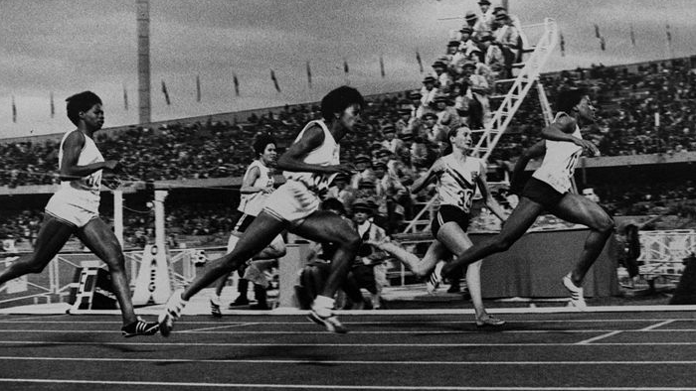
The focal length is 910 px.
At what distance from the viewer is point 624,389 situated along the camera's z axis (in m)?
4.70

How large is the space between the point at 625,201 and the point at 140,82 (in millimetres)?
11564

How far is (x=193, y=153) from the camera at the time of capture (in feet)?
37.4

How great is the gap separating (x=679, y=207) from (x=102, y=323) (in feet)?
30.5

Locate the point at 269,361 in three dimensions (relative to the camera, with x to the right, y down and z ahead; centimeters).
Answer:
(-53, 114, 623)

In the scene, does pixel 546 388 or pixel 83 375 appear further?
pixel 83 375

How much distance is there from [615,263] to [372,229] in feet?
10.0

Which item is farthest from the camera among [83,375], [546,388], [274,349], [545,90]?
[545,90]

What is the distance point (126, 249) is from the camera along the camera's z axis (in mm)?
15216

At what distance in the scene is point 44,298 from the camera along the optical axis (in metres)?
15.6

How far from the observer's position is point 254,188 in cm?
819

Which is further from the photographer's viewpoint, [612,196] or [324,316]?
[612,196]

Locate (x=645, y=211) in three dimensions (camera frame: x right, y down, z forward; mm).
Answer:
(5024, 277, 15391)

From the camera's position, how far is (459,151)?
784cm

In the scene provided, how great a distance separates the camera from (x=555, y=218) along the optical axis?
11214 mm

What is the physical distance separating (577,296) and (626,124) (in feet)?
42.0

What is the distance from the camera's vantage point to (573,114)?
21.2ft

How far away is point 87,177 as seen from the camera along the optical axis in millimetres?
6546

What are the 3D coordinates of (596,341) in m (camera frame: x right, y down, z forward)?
(1.83, 1.08, 6.74)

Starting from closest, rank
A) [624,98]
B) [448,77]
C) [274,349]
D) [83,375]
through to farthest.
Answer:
[83,375] < [274,349] < [448,77] < [624,98]

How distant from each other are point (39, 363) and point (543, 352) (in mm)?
3530

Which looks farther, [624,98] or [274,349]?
[624,98]

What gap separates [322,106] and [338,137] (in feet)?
0.71
